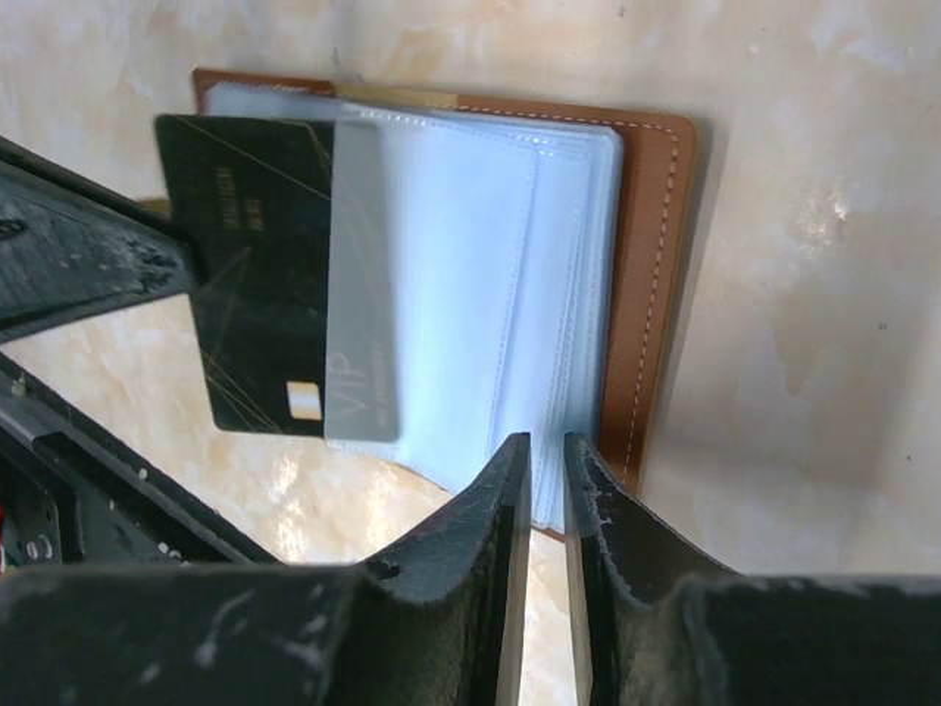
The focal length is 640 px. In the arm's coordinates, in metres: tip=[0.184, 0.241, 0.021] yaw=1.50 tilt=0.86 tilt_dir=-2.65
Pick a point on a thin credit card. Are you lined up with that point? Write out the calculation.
Thin credit card: at (246, 168)
Spot straight below the gripper: (552, 442)
Error right in the image: about -0.070 m
Error up in the image: about 0.064 m
Image right, in the arm's axes = (cos(yaw), sin(yaw)) = (cos(1.50), sin(1.50)) = (0.071, 0.997)
Image up, in the arm's axes = (-sin(yaw), cos(yaw)) = (-0.997, 0.071)
Move = error right * image right + error up * image up = -0.070 * (0.071, 0.997) + 0.064 * (-0.997, 0.071) = (-0.069, -0.065) m
Target = tip + move = (0.184, 0.241) + (-0.069, -0.065) = (0.115, 0.176) m
Length of the move = sqrt((-0.069)^2 + (-0.065)^2) = 0.095 m
Lined up (within 0.02 m)? 0.095 >= 0.02, so no
